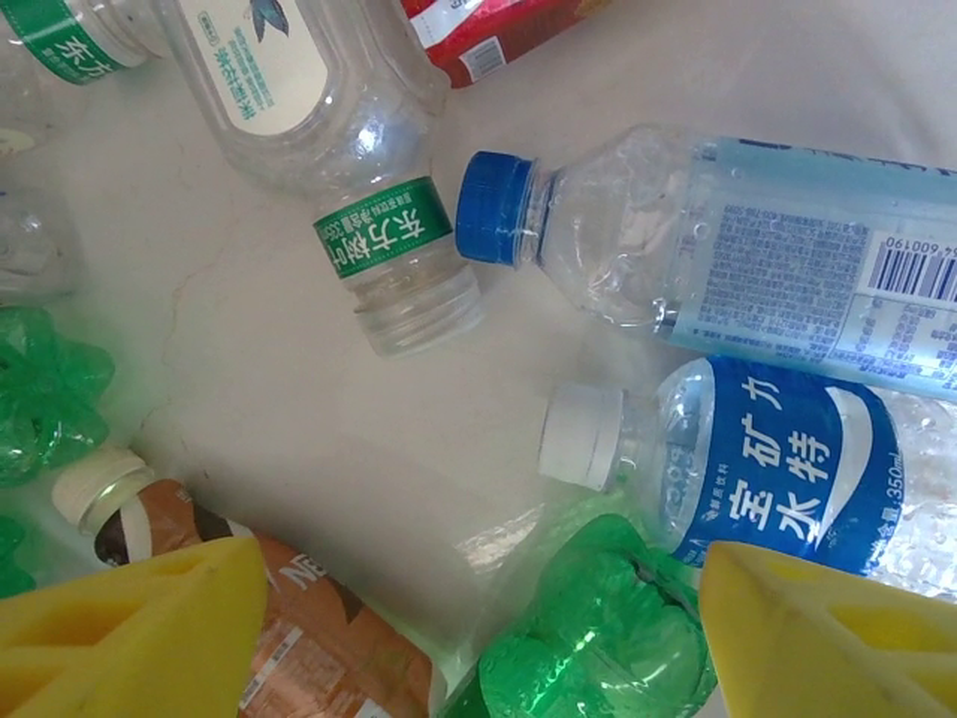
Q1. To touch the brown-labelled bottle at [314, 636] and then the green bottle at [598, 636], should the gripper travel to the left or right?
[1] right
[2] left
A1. 1

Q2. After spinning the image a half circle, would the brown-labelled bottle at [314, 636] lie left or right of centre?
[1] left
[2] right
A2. 2

